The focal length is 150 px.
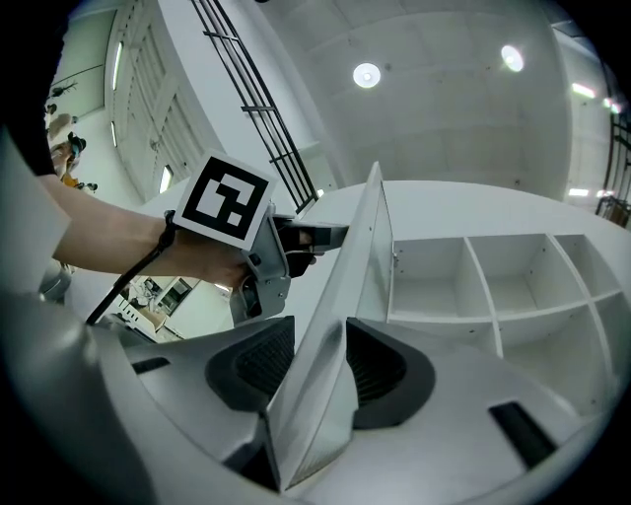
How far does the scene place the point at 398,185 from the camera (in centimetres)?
165.2

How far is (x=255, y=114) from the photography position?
159.7 centimetres

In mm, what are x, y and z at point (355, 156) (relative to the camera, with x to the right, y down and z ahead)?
(1221, -2899, 4274)

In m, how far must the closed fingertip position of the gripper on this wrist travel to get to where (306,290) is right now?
0.848

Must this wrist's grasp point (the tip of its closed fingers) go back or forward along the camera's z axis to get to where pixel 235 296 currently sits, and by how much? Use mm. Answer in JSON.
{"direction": "forward", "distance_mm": 41}

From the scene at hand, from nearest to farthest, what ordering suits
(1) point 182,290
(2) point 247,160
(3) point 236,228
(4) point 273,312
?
(3) point 236,228
(4) point 273,312
(2) point 247,160
(1) point 182,290

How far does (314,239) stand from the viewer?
0.514ft

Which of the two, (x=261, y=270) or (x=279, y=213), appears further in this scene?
(x=279, y=213)

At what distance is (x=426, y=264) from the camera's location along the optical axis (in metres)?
0.554

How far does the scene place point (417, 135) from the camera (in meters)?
3.184

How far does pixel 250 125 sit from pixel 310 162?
2.512m

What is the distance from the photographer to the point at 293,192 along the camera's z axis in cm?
218.2

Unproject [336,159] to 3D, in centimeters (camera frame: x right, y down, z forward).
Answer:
(48.3, -218.2, 339.1)

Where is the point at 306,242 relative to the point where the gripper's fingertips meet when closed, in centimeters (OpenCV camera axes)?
(-0.5, -5.8, 4.8)

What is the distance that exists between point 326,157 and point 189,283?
6496 mm

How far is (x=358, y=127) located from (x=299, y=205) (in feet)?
11.655

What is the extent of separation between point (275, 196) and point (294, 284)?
1.053 m

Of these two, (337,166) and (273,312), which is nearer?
(273,312)

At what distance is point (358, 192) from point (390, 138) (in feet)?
10.984

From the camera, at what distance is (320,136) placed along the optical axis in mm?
3140

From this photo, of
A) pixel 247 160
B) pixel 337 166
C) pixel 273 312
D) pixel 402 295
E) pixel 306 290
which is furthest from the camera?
pixel 337 166

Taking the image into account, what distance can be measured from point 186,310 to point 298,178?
5498 mm

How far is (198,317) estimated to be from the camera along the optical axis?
4.081 meters

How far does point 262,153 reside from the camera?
4.916 feet

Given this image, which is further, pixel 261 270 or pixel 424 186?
pixel 424 186

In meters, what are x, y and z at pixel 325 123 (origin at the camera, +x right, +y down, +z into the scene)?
(0.204, -2.948, 2.973)

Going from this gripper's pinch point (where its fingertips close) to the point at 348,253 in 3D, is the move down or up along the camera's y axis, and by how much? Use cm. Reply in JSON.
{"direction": "up", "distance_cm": 4.7}
